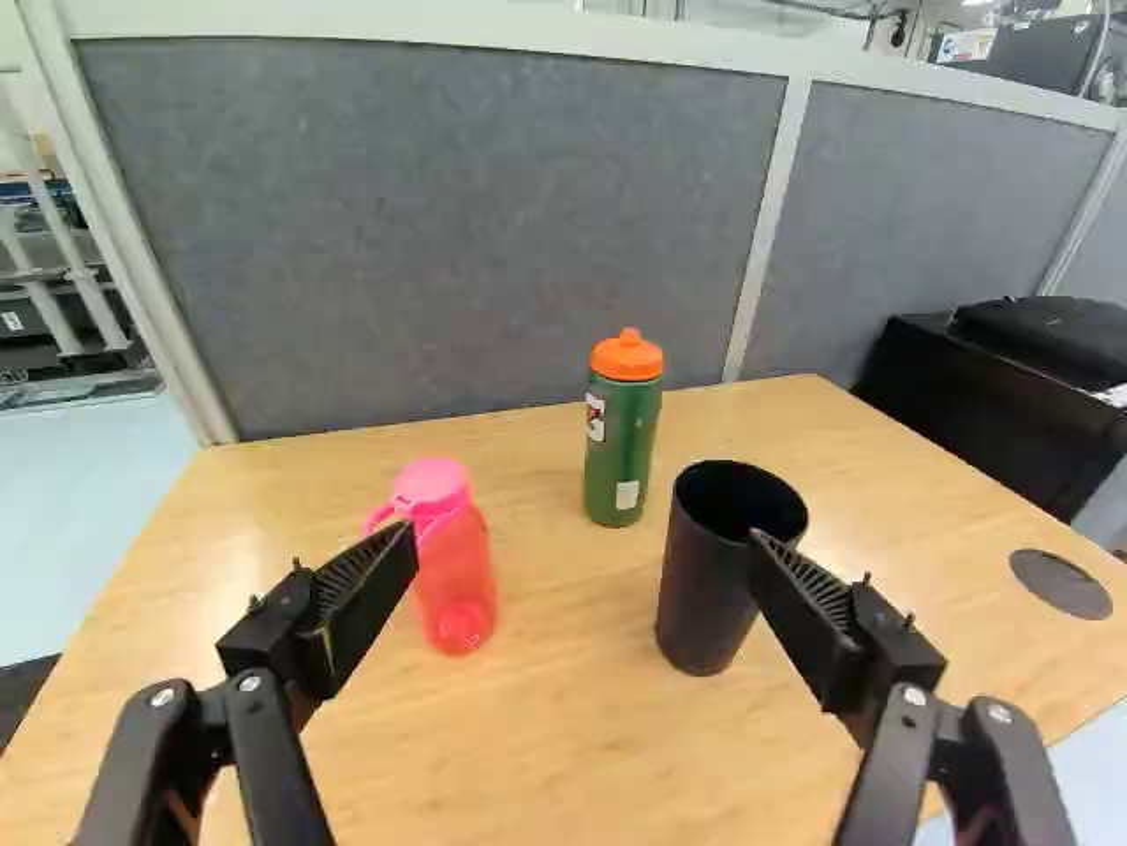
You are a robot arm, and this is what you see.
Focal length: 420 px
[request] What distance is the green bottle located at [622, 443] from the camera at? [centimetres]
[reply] 41.9 cm
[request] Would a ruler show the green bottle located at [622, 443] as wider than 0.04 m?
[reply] yep
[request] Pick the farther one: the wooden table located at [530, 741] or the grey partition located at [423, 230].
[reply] the grey partition
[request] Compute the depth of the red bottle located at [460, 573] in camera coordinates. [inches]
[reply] 12.5 in
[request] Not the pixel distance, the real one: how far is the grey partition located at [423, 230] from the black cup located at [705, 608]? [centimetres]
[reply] 55.5 cm
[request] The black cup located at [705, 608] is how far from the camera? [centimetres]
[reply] 29.6 cm
